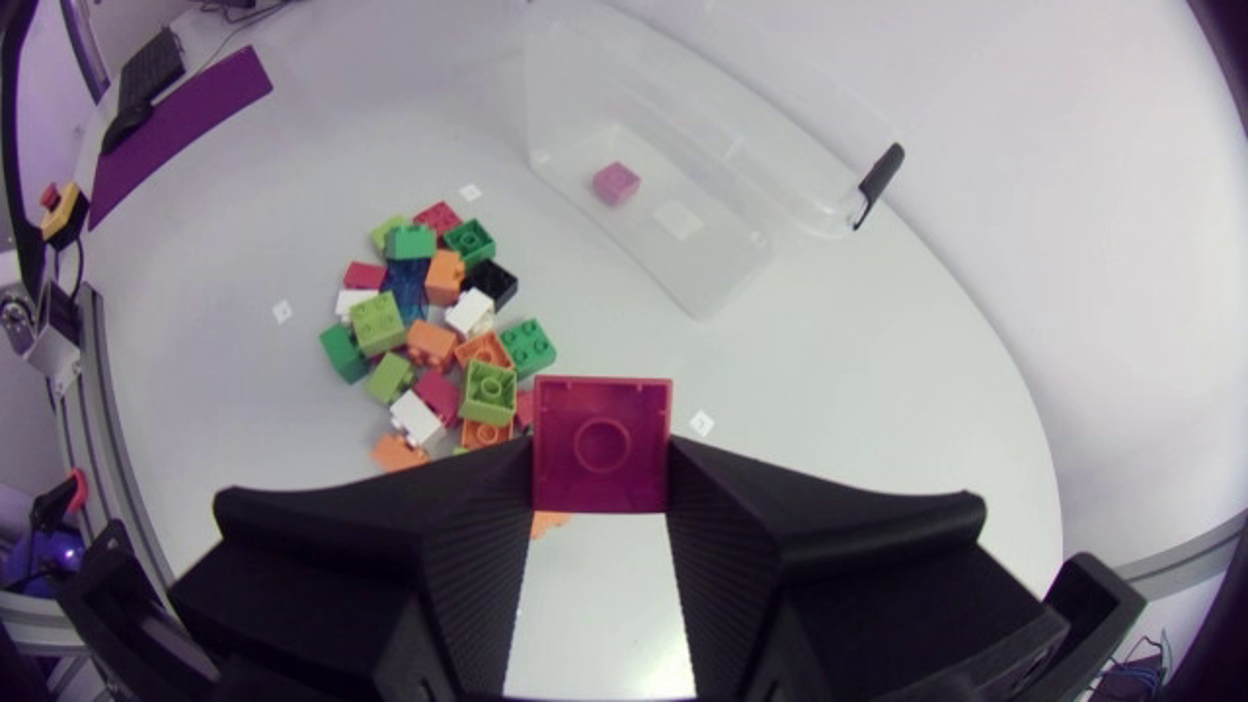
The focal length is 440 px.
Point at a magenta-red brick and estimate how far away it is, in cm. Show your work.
Position in the image: (599, 447)
Endpoints: (598, 514), (602, 377)
Size in pixels = √((602 − 598)² + (514 − 377)²) = 137 px
True size ≈ 3.3 cm
Distance from the camera = focal length × true size ÷ size in pixels = 440 × 3.3 ÷ 137 = 10.6 cm
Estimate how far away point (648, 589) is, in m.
0.261
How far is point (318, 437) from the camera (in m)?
0.260
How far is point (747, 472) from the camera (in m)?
0.067
